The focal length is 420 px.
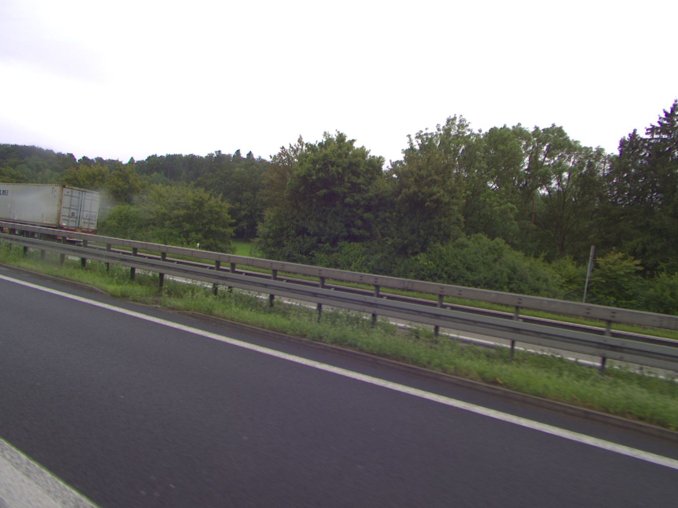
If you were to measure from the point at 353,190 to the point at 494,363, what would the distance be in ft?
76.3

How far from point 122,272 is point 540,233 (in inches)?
2130

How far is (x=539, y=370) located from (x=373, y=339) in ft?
8.80

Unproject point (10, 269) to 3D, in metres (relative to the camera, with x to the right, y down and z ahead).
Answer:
(-10.54, 0.47, 13.60)

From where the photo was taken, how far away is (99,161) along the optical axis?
52148 mm

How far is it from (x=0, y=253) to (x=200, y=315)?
10.5m

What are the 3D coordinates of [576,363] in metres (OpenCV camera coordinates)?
(4.11, 1.81, 7.10)

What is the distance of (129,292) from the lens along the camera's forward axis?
10.7 meters

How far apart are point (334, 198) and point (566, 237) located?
3698 cm

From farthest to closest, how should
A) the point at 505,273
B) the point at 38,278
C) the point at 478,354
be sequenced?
the point at 505,273, the point at 38,278, the point at 478,354

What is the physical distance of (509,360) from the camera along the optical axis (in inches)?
282

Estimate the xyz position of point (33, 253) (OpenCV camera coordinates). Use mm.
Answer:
(-12108, -1, 16810)

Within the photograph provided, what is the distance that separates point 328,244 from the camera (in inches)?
1106

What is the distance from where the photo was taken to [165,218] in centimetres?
4043

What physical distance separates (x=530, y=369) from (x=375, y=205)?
22.1 meters

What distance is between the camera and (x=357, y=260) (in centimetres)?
2711

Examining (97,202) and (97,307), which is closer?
(97,307)

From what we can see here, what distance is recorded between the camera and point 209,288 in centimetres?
1162

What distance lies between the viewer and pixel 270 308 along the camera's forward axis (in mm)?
9480

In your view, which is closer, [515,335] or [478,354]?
[515,335]

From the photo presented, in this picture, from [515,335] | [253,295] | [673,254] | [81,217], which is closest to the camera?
[515,335]

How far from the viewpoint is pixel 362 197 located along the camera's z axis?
1100 inches

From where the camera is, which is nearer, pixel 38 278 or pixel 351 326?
pixel 351 326
